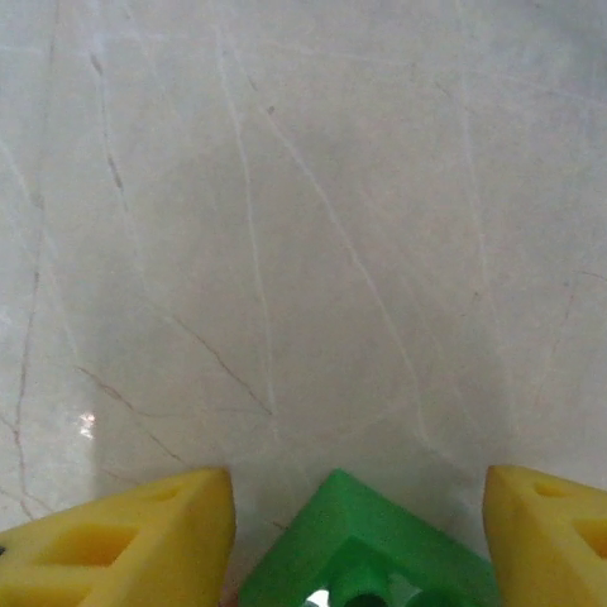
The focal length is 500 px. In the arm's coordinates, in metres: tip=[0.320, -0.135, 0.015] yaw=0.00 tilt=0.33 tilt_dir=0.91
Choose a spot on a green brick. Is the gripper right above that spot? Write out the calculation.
Green brick: at (366, 557)
Where the gripper would land: (356, 493)
Offset right in the image ~ -0.002 m
Offset up in the image ~ 0.000 m
Image right, in the arm's axes = (cos(yaw), sin(yaw)) = (cos(0.00), sin(0.00)) = (1.000, 0.000)
Image up, in the arm's axes = (-sin(yaw), cos(yaw)) = (0.000, 1.000)
Move = offset right * image right + offset up * image up = -0.002 * (1.000, 0.000) + 0.000 * (0.000, 1.000) = (-0.002, 0.000) m
Target = tip + move = (0.320, -0.135) + (-0.002, 0.000) = (0.318, -0.135) m
Length of the move = sqrt((-0.002)**2 + 0.000**2) = 0.002 m
Lined up (within 0.02 m)? 0.002 < 0.02, so yes
